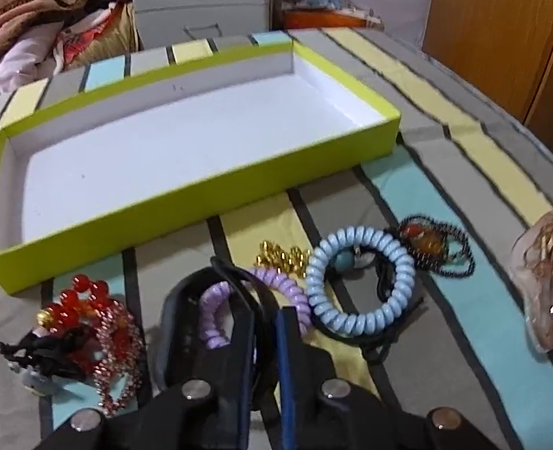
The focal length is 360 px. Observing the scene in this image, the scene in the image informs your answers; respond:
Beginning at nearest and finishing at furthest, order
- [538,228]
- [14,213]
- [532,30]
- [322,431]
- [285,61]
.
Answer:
[322,431]
[538,228]
[14,213]
[285,61]
[532,30]

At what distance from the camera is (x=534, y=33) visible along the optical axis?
55.1 centimetres

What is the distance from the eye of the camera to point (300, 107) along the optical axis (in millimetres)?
289

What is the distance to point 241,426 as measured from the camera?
0.230 feet

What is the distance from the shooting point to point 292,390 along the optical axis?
8.0 cm

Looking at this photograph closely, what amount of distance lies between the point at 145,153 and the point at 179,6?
820mm

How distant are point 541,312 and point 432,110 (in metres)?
0.229

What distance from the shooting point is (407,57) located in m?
0.398

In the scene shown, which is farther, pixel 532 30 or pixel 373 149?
pixel 532 30

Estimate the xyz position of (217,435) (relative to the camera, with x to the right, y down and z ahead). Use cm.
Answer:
(-1.2, 4.5, 6.7)

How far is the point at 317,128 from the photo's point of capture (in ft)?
0.881

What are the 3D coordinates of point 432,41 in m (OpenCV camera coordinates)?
(0.611, -0.710, 1.169)

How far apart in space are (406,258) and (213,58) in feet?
0.772

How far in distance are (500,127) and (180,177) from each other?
11.93 inches

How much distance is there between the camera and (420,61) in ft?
1.290

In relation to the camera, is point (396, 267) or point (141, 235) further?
point (141, 235)

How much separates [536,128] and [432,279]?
0.751m

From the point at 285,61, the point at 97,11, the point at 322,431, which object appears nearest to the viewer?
the point at 322,431

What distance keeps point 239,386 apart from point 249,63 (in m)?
0.294

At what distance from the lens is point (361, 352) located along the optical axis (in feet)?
0.512

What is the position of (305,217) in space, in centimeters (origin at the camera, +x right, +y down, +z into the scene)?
(1.7, -0.4, 21.1)

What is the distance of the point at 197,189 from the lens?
18.4cm

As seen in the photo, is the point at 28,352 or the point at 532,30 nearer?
the point at 28,352
